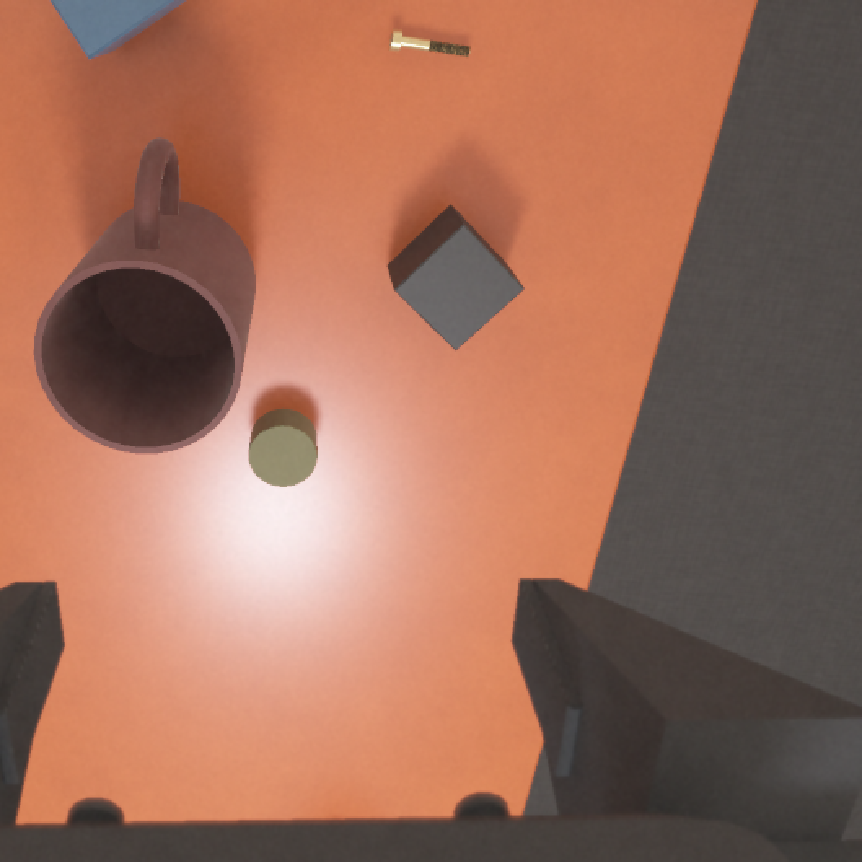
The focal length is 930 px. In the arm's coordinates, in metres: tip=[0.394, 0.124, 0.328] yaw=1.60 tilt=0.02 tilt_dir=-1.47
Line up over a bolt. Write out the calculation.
Bolt: at (424, 44)
Spot straight below the gripper: (302, 175)
Error right in the image ≈ 0.053 m
Error up in the image ≈ 0.057 m
Image right, in the arm's axes = (cos(yaw), sin(yaw)) = (cos(1.60), sin(1.60)) = (-0.029, 1.000)
Image up, in the arm's axes = (-sin(yaw), cos(yaw)) = (-1.000, -0.029)
Move = error right · image right + error up · image up = 0.053 · (-0.029, 1.000) + 0.057 · (-1.000, -0.029) = (-0.059, 0.051) m
Goal = tip + move = (0.394, 0.124) + (-0.059, 0.051) = (0.335, 0.175) m
Length of the move = √((-0.059)² + 0.051²) = 0.078 m
Lined up before moving (within 0.02 m)? 0.078 ≥ 0.02, so no
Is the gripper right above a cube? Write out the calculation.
Cube: at (453, 277)
Spot straight below the gripper: (302, 175)
Error right in the image ≈ 0.068 m
Error up in the image ≈ -0.037 m
Image right, in the arm's axes = (cos(yaw), sin(yaw)) = (cos(1.60), sin(1.60)) = (-0.029, 1.000)
Image up, in the arm's axes = (-sin(yaw), cos(yaw)) = (-1.000, -0.029)
Move = error right · image right + error up · image up = 0.068 · (-0.029, 1.000) + (-0.037) · (-1.000, -0.029) = (0.035, 0.069) m
Goal = tip + move = (0.394, 0.124) + (0.035, 0.069) = (0.429, 0.193) m
Length of the move = √(0.035² + 0.069²) = 0.077 m
Lined up (within 0.02 m)? 0.077 ≥ 0.02, so no
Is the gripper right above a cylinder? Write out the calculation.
Cylinder: at (282, 447)
Spot straight below the gripper: (302, 175)
Error right in the image ≈ -0.010 m
Error up in the image ≈ -0.134 m
Image right, in the arm's axes = (cos(yaw), sin(yaw)) = (cos(1.60), sin(1.60)) = (-0.029, 1.000)
Image up, in the arm's axes = (-sin(yaw), cos(yaw)) = (-1.000, -0.029)
Move = error right · image right + error up · image up = -0.010 · (-0.029, 1.000) + (-0.134) · (-1.000, -0.029) = (0.134, -0.006) m
Goal = tip + move = (0.394, 0.124) + (0.134, -0.006) = (0.528, 0.118) m
Length of the move = √(0.134² + (-0.006)²) = 0.134 m
Lined up (within 0.02 m)? 0.134 ≥ 0.02, so no
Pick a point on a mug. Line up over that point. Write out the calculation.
Mug: at (150, 326)
Spot straight below the gripper: (302, 175)
Error right in the image ≈ -0.076 m
Error up in the image ≈ -0.075 m
Image right, in the arm's axes = (cos(yaw), sin(yaw)) = (cos(1.60), sin(1.60)) = (-0.029, 1.000)
Image up, in the arm's axes = (-sin(yaw), cos(yaw)) = (-1.000, -0.029)
Move = error right · image right + error up · image up = -0.076 · (-0.029, 1.000) + (-0.075) · (-1.000, -0.029) = (0.077, -0.074) m
Goal = tip + move = (0.394, 0.124) + (0.077, -0.074) = (0.471, 0.050) m
Length of the move = √(0.077² + (-0.074)²) = 0.107 m
Lined up before moving (within 0.02 m)? 0.107 ≥ 0.02, so no
